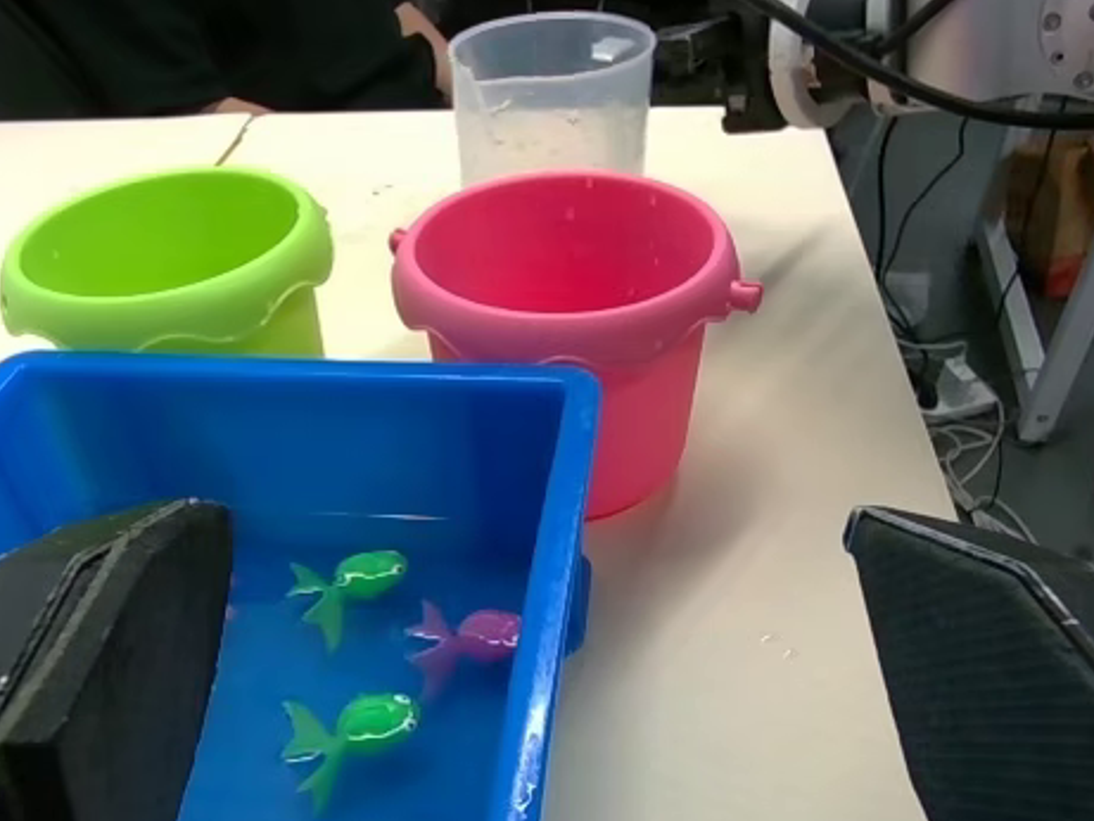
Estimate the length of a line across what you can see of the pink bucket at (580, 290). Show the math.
True span ≈ 11.6 cm
Edges: (478, 185), (691, 405)
Span in pixels = √((691 − 478)² + (405 − 185)²) = 306 px
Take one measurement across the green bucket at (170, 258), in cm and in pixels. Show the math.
True span ≈ 11.5 cm
Edges: (9, 253), (331, 264)
Span in pixels = √((331 − 9)² + (264 − 253)²) = 322 px
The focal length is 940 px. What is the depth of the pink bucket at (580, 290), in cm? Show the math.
Distance = focal length × true span / span in pixels = 940 × 11.6 / 306 = 35.6 cm
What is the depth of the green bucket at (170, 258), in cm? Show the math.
Distance = focal length × true span / span in pixels = 940 × 11.5 / 322 = 33.6 cm
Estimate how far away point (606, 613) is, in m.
0.310
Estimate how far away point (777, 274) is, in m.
0.479
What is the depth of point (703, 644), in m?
0.300
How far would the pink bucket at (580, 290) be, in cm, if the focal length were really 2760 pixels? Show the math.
Distance = focal length × true span / span in pixels = 2760 × 11.6 / 306 = 104.6 cm
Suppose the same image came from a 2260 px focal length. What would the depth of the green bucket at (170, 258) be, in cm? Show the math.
Distance = focal length × true span / span in pixels = 2260 × 11.5 / 322 = 80.7 cm
